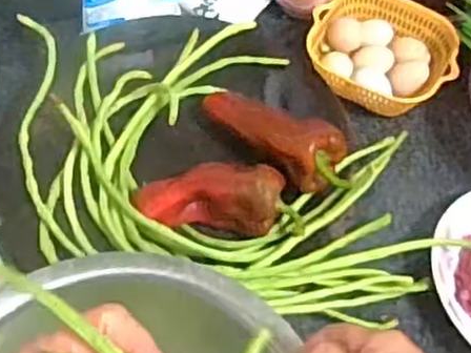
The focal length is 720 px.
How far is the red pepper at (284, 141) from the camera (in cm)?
66.3
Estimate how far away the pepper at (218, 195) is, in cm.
61.4
